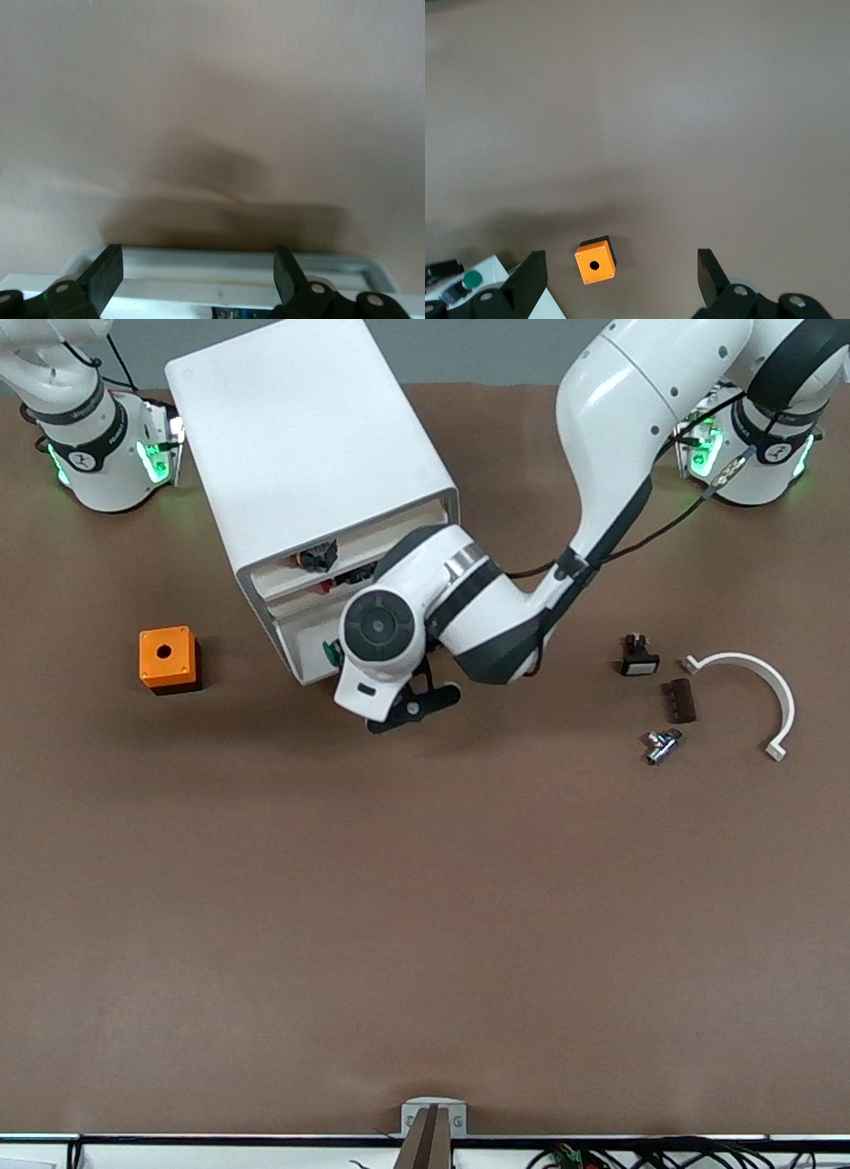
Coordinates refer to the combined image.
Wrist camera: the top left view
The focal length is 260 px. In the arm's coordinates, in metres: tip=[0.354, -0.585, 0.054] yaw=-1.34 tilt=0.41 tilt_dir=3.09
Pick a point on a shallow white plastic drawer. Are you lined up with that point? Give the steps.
Shallow white plastic drawer: at (232, 269)
Where the gripper would land: (210, 201)
Gap right in the image ≈ 0.021 m
Gap up in the image ≈ -0.060 m
Image right, in the arm's axes = (cos(yaw), sin(yaw)) = (cos(-1.34), sin(-1.34)) = (0.229, -0.973)
Image up, in the arm's axes = (-sin(yaw), cos(yaw)) = (0.973, 0.229)
Move = gap right × image right + gap up × image up = 0.021 × (0.229, -0.973) + (-0.060) × (0.973, 0.229) = (-0.054, -0.034) m
Goal = tip + move = (0.354, -0.585) + (-0.054, -0.034) = (0.300, -0.619) m
Length of the move = √((-0.054)² + (-0.034)²) = 0.064 m
Lined up (within 0.02 m)? 0.064 ≥ 0.02, so no
